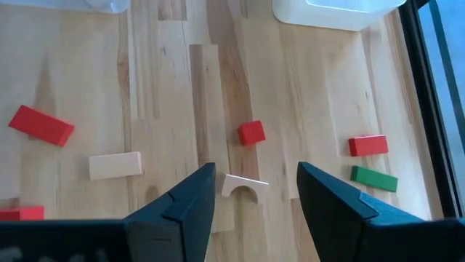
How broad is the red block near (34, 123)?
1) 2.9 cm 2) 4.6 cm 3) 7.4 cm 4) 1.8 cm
1) 2.9 cm
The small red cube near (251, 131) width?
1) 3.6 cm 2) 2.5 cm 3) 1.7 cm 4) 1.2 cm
1) 3.6 cm
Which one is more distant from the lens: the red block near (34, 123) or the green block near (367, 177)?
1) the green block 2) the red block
1) the green block
